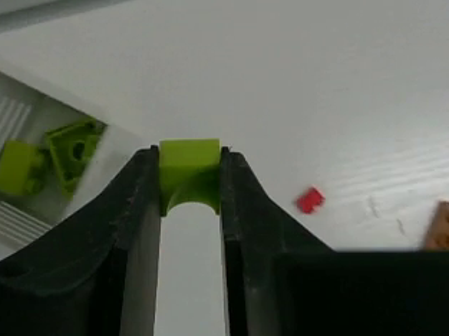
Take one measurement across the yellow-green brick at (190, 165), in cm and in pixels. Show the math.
True size ≈ 1.6 cm
Edges: (190, 139), (190, 203)
Size in pixels = 203 - 139 = 64 px
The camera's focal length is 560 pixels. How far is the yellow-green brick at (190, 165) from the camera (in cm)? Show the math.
Distance from the camera = focal length * true size / size in pixels = 560 * 1.6 / 64 = 14.0 cm
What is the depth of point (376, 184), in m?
0.370
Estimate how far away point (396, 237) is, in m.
0.364
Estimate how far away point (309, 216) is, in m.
0.368
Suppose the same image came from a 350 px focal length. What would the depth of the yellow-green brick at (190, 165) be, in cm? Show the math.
Distance from the camera = focal length * true size / size in pixels = 350 * 1.6 / 64 = 8.8 cm
